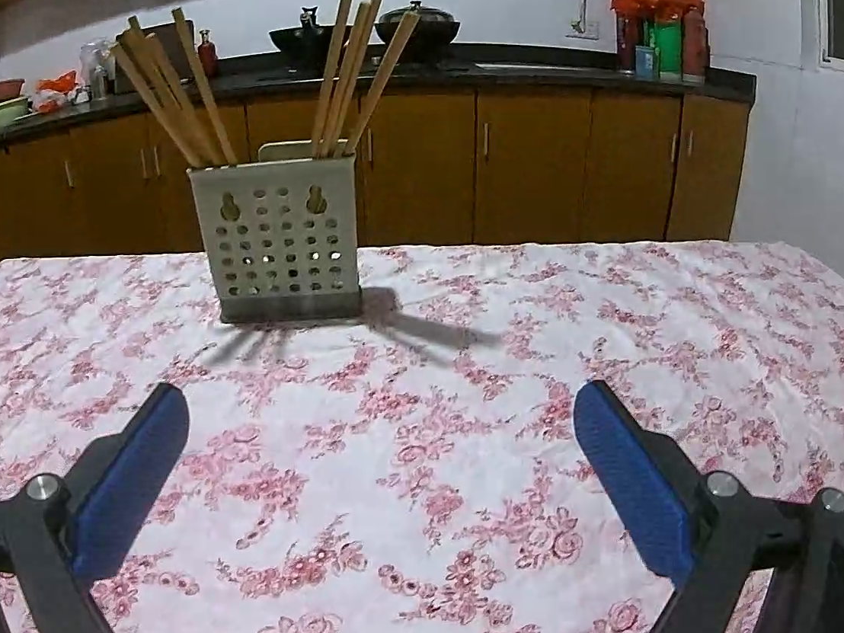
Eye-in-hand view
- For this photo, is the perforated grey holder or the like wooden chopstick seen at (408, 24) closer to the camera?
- That's the like wooden chopstick.
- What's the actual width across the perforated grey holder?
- Close to 12.9 cm.
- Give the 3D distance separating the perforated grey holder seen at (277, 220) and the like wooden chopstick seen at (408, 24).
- Around 18.1 cm, point to point.
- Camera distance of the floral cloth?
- 21.0 cm, roughly.
